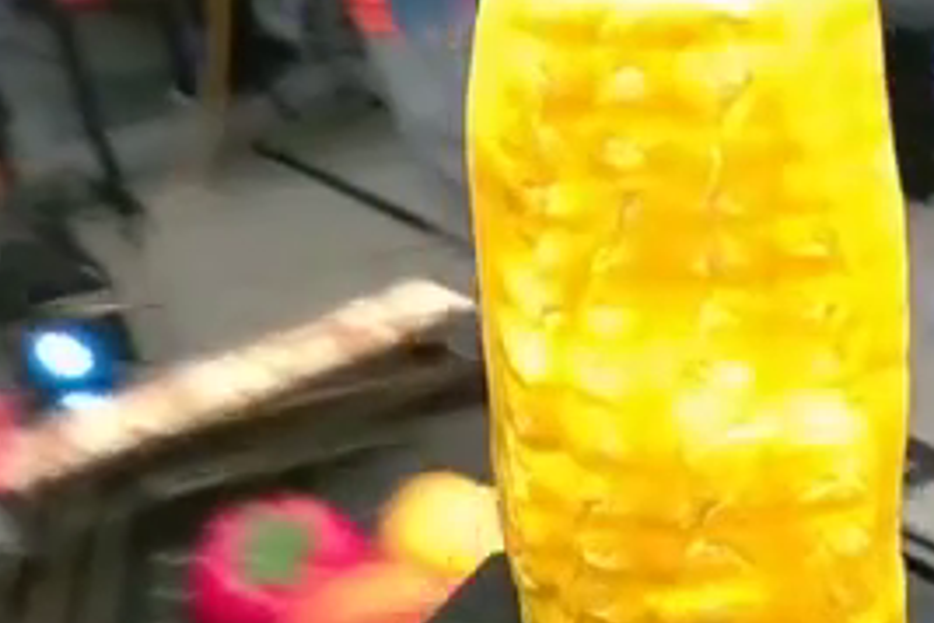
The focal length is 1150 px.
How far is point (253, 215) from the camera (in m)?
3.801
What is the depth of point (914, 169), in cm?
323.8
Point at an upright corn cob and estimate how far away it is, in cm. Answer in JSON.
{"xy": [690, 400], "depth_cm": 7.8}
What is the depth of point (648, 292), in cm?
7.7
